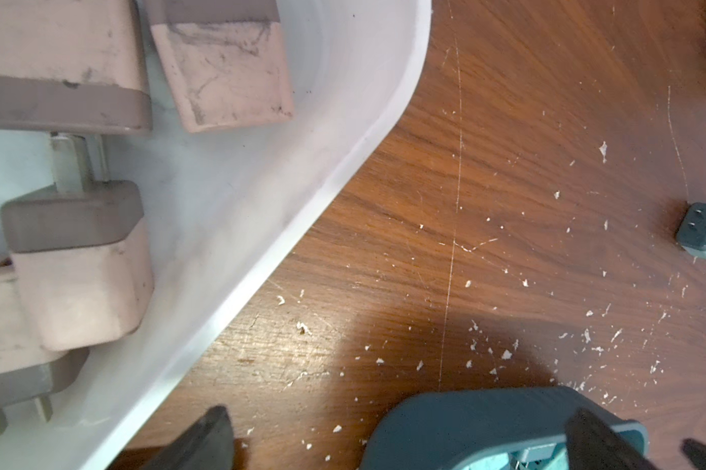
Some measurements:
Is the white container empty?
No, it holds several items.
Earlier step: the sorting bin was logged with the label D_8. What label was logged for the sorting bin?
The sorting bin was logged with the label D_8.
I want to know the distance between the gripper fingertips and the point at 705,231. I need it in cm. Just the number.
37.4
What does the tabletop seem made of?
Wood or wood-look laminate
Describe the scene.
A white container at the upper left holds several pale pink and grey plug-like blocks with metal prongs. It sits on a scratched brown wood-grain surface scattered with small white flakes. A dark teal container is partly visible at the bottom, and a small dark object is at the right edge.
